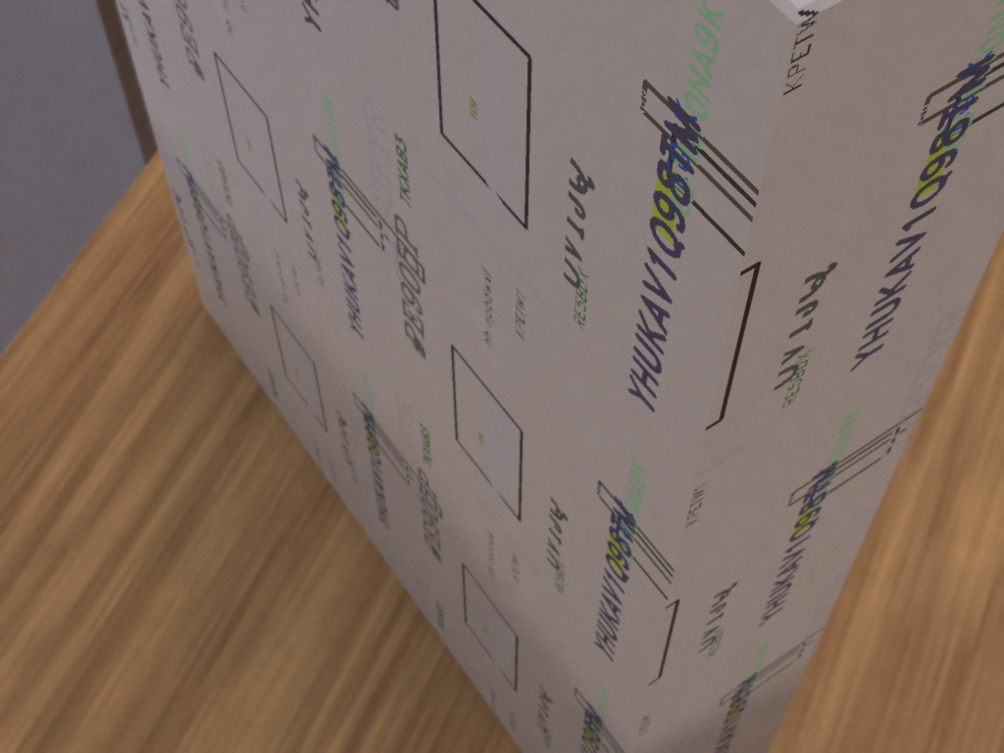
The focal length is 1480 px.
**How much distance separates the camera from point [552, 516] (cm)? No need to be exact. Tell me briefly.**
Maybe 26cm.

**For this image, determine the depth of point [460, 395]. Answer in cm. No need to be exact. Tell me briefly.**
I'd say 27cm.

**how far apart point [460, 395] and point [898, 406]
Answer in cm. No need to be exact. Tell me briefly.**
It's about 8cm.

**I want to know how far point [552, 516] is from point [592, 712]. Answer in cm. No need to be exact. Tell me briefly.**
Estimated: 6cm.

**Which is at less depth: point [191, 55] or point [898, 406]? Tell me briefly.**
That would be point [898, 406].

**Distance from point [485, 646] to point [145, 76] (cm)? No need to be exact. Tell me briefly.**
Looks like 16cm.

